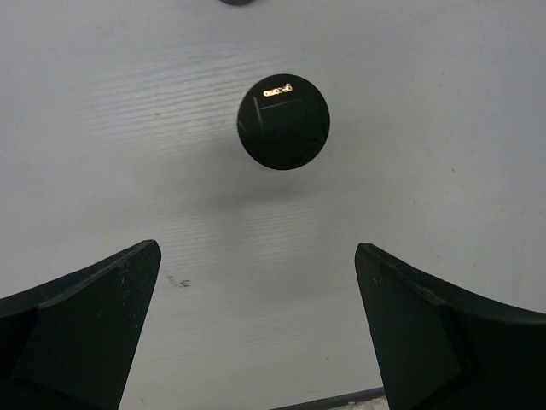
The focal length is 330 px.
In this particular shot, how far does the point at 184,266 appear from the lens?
0.852 ft

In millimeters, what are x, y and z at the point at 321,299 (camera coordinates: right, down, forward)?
(43, 74, 278)

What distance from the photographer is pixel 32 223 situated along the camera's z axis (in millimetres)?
240

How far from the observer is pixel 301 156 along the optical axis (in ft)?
0.730

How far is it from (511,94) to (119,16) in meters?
0.290

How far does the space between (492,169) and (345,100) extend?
13.5cm

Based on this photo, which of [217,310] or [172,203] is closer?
[172,203]

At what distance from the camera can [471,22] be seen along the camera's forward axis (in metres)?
0.239

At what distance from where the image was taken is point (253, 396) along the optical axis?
29.3 centimetres

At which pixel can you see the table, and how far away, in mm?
[409,102], 248 mm

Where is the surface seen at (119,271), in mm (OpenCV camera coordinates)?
(-50, 20, 111)

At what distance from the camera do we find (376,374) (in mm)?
301

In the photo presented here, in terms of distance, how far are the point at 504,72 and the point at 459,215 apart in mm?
113

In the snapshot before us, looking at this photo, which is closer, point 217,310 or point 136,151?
point 136,151

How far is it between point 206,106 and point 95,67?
0.076 m

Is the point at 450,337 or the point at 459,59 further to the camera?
the point at 459,59

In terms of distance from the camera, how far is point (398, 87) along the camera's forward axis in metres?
0.244

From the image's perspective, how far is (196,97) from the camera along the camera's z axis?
0.762 ft
